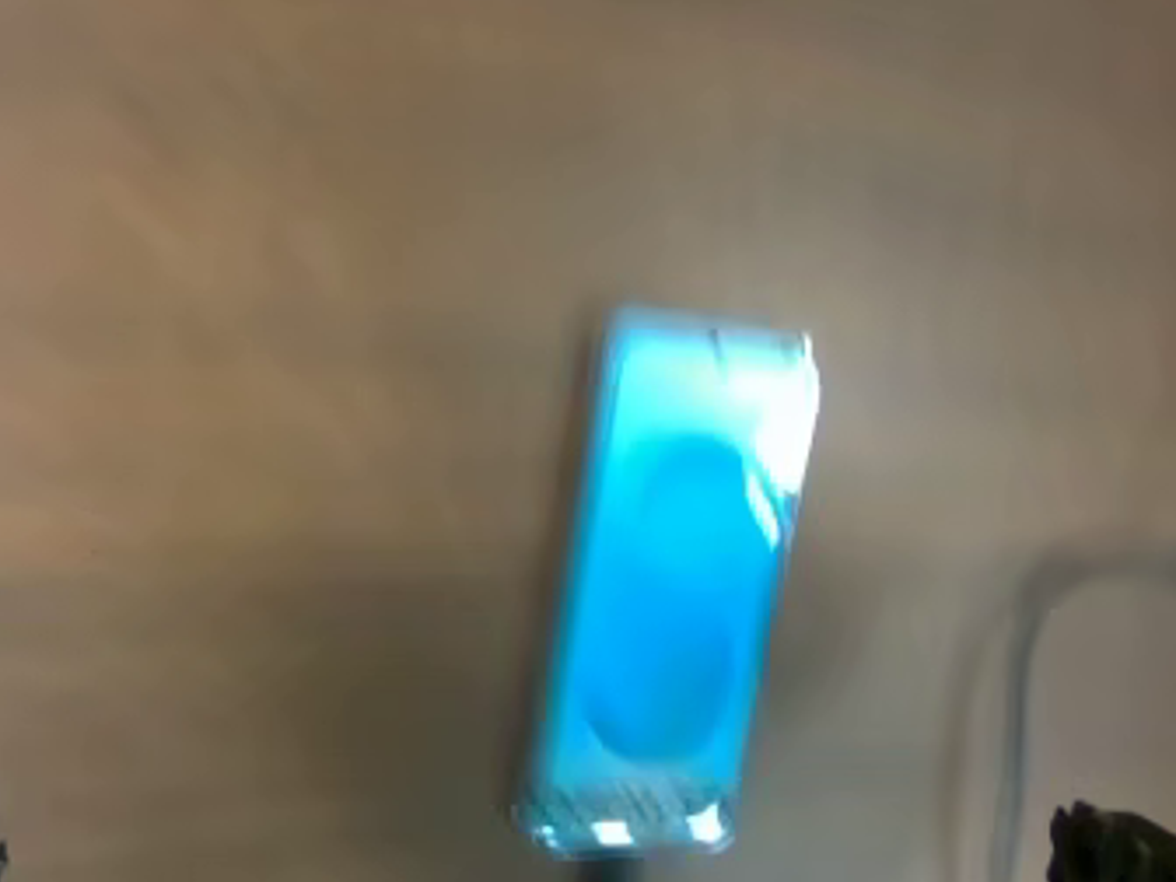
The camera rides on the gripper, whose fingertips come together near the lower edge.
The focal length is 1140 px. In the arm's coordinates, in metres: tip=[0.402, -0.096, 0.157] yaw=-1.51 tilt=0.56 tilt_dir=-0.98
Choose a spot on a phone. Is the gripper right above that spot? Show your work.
Phone: pixel (705, 386)
Going straight down, the gripper lands at: (162, 480)
Error right in the picture ≈ 0.139 m
Error up in the picture ≈ 0.015 m
Picture right, in the arm's axes = (cos(yaw), sin(yaw)) = (cos(-1.51), sin(-1.51)) = (0.061, -0.998)
Picture up, in the arm's axes = (-sin(yaw), cos(yaw)) = (0.998, 0.061)
Move = error right · picture right + error up · picture up = 0.139 · (0.061, -0.998) + 0.015 · (0.998, 0.061) = (0.023, -0.138) m
New position = tip + move = (0.402, -0.096) + (0.023, -0.138) = (0.425, -0.234) m
Length of the move = √(0.023² + (-0.138)²) = 0.140 m
Lined up (within 0.02 m)? 0.140 ≥ 0.02, so no
